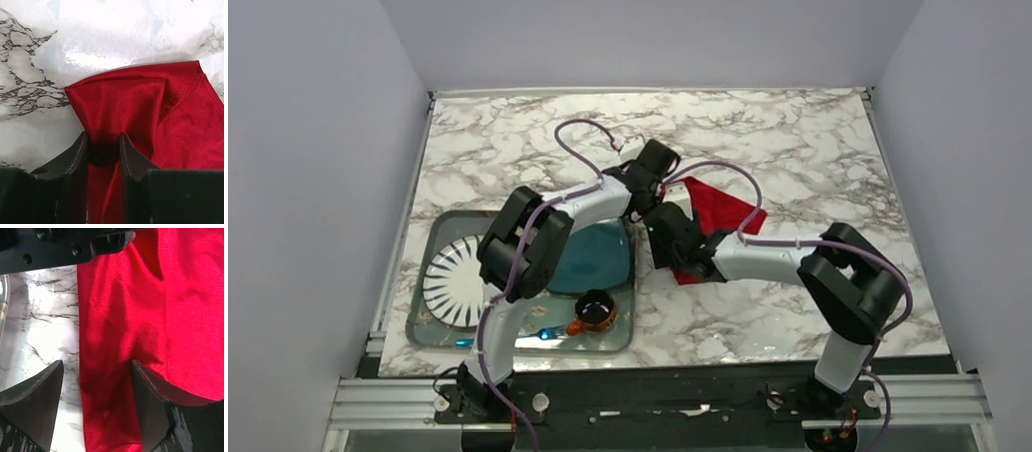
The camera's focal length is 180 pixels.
Estimate depth: the spot at pixel (111, 236). A rough figure will do.
Answer: 6 centimetres.
camera to the spot at pixel (194, 295) distance pls
1) 55 centimetres
2) 16 centimetres
3) 9 centimetres
4) 30 centimetres
Answer: 2) 16 centimetres
Distance of the spot at pixel (31, 285) from the lens?
1) 52 centimetres
2) 22 centimetres
3) 14 centimetres
4) 34 centimetres
Answer: 3) 14 centimetres
Could you tell me how far apart the spot at pixel (31, 285) and the spot at pixel (111, 236) really are?
1) 4 centimetres
2) 18 centimetres
3) 10 centimetres
4) 6 centimetres
Answer: 3) 10 centimetres
Between the spot at pixel (93, 308) and the spot at pixel (49, 342), how far is it?
1) 5 centimetres
2) 15 centimetres
3) 8 centimetres
4) 26 centimetres
Answer: 1) 5 centimetres
Looking at this photo, what's the depth of the spot at pixel (93, 308)?
1) 14 centimetres
2) 7 centimetres
3) 2 centimetres
4) 4 centimetres
Answer: 1) 14 centimetres
How much distance separates the camera from the spot at pixel (76, 257)?
1) 13 centimetres
2) 6 centimetres
Answer: 2) 6 centimetres
